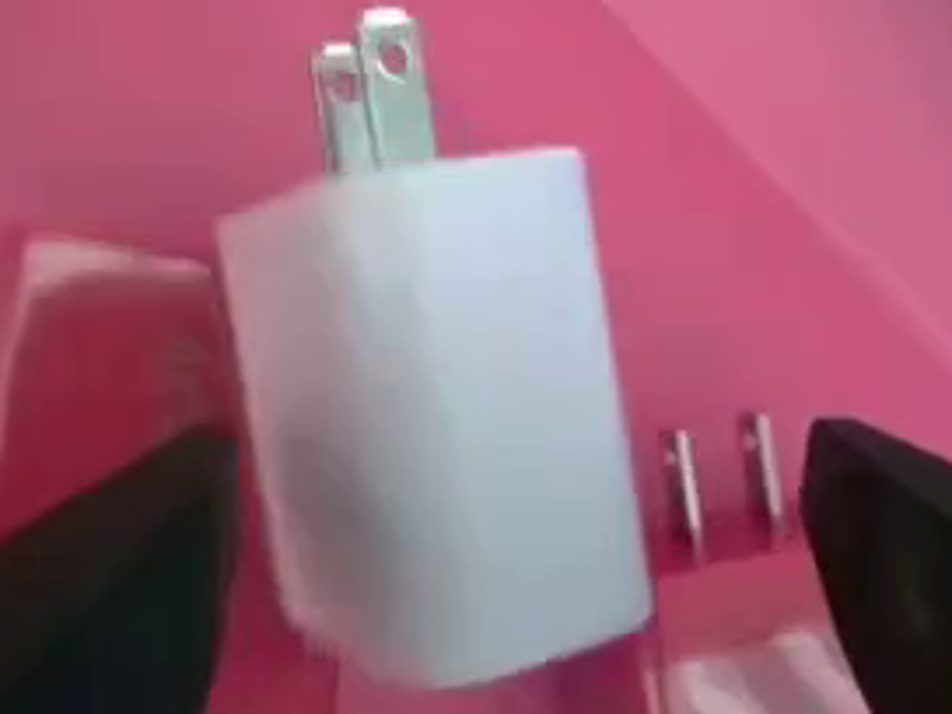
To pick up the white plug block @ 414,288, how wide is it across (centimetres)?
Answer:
Roughly 3.6 cm.
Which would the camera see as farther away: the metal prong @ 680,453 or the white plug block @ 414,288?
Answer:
The metal prong.
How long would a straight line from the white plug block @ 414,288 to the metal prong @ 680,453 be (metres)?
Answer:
Roughly 0.089 m.
